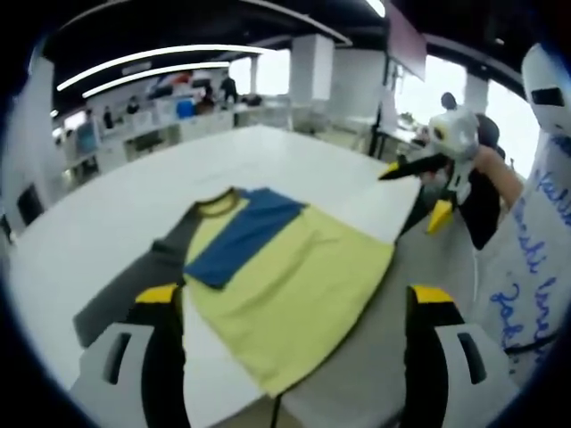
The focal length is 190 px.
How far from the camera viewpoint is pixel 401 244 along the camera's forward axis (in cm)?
38.8

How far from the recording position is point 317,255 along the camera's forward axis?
0.361m

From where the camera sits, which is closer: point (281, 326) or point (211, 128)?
point (281, 326)

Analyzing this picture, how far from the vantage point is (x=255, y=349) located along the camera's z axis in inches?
8.03

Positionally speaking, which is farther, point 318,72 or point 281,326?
point 318,72

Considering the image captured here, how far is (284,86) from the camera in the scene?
4.328 meters

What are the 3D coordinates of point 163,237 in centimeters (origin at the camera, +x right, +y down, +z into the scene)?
(-29.3, 6.6, 35.8)

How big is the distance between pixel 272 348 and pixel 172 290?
0.194 metres

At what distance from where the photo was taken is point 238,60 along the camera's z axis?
14.025 ft

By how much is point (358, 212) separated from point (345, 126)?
14.711 feet

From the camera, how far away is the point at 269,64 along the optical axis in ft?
13.816

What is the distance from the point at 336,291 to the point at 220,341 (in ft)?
0.670

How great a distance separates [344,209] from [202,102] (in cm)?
251.4

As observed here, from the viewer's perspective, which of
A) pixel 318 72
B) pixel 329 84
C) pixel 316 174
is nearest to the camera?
pixel 316 174

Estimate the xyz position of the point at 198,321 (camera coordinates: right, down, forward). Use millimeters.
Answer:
(-144, 173, 228)

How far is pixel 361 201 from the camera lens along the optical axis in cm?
54.4

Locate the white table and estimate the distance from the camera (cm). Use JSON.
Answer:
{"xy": [268, 152], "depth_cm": 84.2}

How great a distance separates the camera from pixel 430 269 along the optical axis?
320mm
